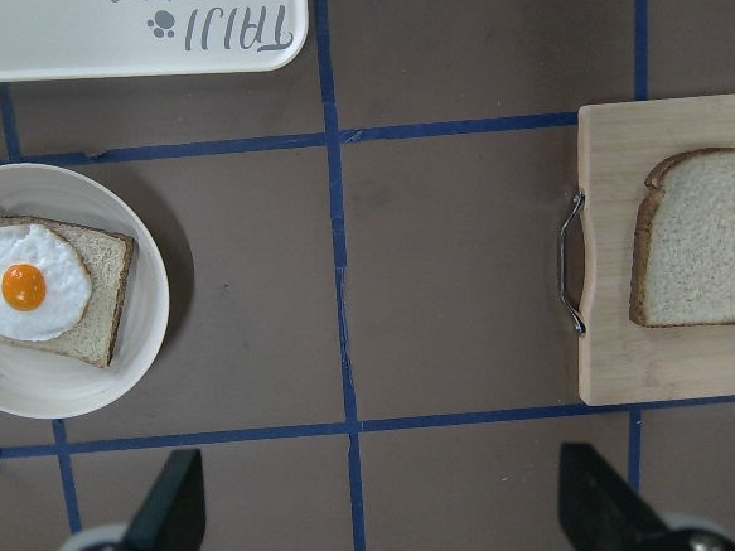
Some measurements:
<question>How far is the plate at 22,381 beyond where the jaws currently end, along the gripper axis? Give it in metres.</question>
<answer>0.31 m</answer>
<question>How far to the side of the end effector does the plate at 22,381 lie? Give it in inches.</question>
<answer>left by 10 in</answer>
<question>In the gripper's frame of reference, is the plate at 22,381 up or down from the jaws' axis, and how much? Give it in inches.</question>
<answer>down by 3 in</answer>
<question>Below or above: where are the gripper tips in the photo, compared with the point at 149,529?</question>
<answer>above</answer>
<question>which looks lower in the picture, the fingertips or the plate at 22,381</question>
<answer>the fingertips</answer>
